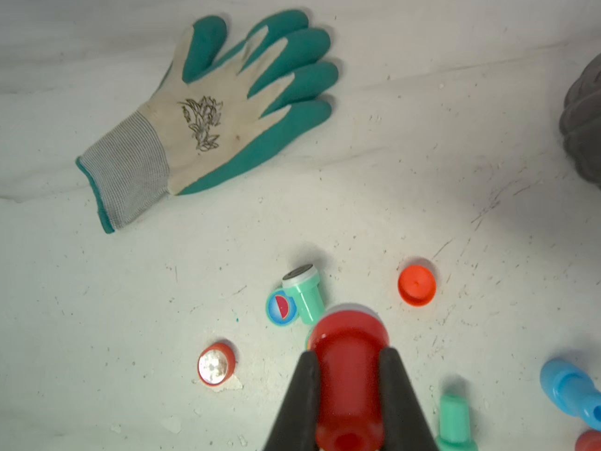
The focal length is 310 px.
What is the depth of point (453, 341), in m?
0.218
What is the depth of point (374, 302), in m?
0.229
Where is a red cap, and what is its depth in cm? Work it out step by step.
Position in the image: (415, 280)
Opposite edges: (398, 285), (436, 285)
Size in the image = 436 − 398 = 38 px
Actual size ≈ 2.7 cm
Distance = focal length × actual size / size in the image = 310 × 2.7 / 38 = 22.0 cm
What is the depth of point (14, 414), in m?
0.253
